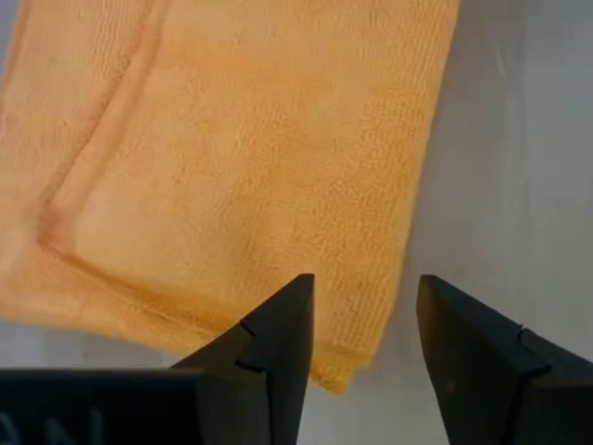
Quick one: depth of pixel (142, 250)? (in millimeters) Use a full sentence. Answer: Pixel (142, 250) appears at a camera distance of 160 mm.
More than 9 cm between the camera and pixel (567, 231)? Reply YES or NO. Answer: YES
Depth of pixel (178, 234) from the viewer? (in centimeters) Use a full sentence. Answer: The distance from the camera to pixel (178, 234) is 15.9 cm.
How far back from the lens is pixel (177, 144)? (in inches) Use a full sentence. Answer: Pixel (177, 144) has a depth from the camera of 6.5 in.
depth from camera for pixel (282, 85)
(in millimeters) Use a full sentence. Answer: In this image, the depth of pixel (282, 85) is roughly 158 mm.
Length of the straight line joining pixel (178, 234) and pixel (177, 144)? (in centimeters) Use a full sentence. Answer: Pixel (177, 144) lies at a distance from pixel (178, 234) of about 3.6 cm.
